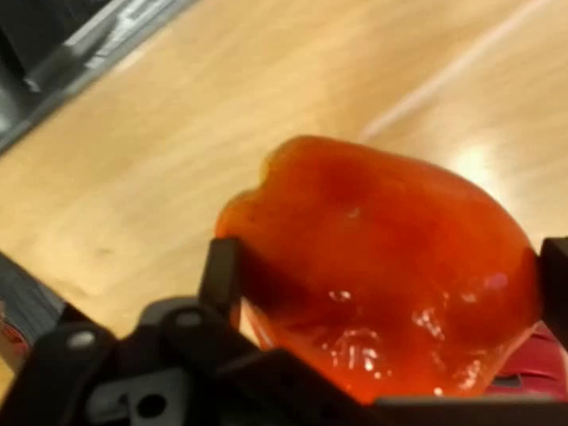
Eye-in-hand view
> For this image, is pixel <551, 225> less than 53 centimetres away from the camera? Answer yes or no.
yes
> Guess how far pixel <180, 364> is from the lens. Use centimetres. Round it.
approximately 10 centimetres
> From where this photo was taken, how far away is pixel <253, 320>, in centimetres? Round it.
approximately 15 centimetres
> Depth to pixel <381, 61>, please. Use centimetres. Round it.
approximately 20 centimetres
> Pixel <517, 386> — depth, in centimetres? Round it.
approximately 25 centimetres
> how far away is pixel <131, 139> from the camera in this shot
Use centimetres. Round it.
approximately 22 centimetres
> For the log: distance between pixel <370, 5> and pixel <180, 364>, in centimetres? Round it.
approximately 13 centimetres
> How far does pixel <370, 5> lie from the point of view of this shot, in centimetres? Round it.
approximately 19 centimetres
